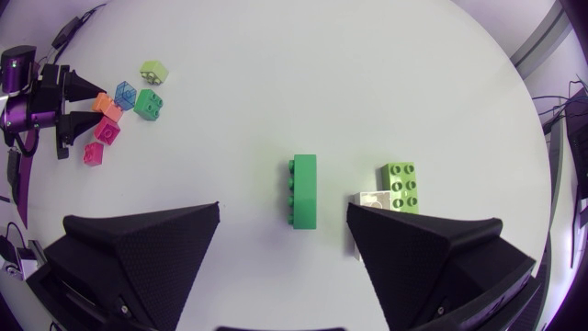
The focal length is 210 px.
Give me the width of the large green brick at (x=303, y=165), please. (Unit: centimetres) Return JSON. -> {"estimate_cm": 1.9}
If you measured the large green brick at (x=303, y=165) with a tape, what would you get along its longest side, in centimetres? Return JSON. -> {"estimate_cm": 6.1}
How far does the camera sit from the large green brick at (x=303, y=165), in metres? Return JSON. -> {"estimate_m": 0.174}
